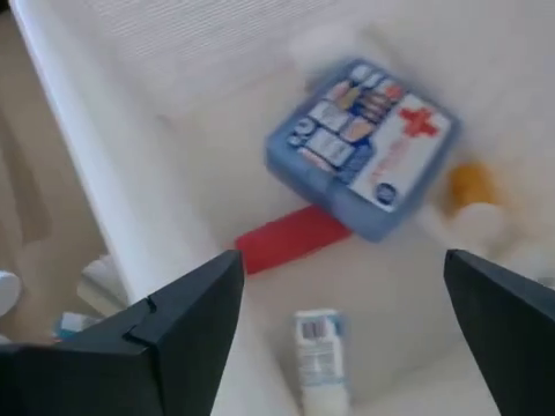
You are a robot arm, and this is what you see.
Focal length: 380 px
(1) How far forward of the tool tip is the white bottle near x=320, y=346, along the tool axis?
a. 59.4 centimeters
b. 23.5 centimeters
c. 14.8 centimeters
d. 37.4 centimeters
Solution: c. 14.8 centimeters
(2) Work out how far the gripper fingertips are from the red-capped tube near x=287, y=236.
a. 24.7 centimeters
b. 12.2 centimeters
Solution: a. 24.7 centimeters
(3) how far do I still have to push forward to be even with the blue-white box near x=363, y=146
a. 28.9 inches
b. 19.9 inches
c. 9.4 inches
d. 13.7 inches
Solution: c. 9.4 inches
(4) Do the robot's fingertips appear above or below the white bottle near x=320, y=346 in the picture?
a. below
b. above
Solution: b. above
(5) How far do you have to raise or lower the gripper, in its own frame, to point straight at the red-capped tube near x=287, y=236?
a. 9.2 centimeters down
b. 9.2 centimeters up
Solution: a. 9.2 centimeters down
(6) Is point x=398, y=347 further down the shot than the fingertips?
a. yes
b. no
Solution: a. yes
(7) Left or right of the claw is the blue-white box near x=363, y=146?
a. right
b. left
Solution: a. right
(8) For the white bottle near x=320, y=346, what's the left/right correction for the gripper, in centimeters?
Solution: 1.0 centimeters left.
